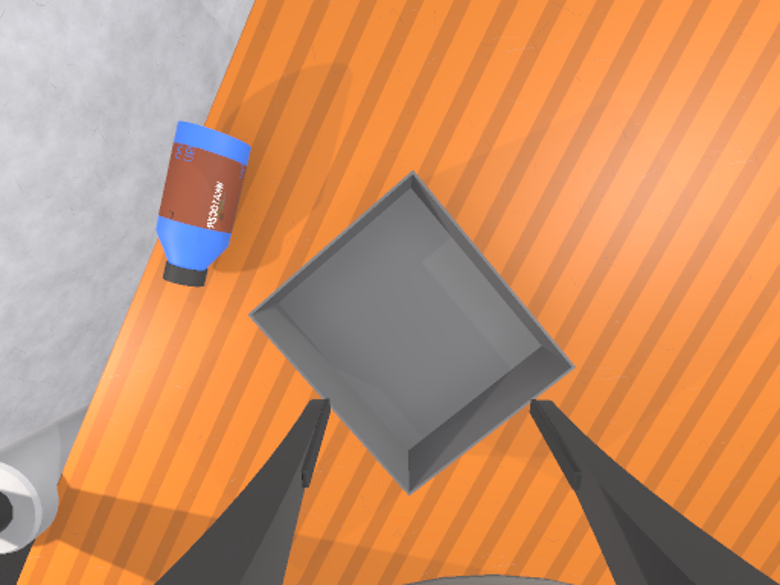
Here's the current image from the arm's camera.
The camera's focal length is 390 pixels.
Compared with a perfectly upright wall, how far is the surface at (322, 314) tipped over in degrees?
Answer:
90
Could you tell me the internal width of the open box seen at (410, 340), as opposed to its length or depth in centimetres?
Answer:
14.8
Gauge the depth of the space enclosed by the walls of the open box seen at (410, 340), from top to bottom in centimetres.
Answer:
5.9
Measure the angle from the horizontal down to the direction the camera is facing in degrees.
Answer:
83
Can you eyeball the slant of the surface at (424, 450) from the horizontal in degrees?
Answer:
89
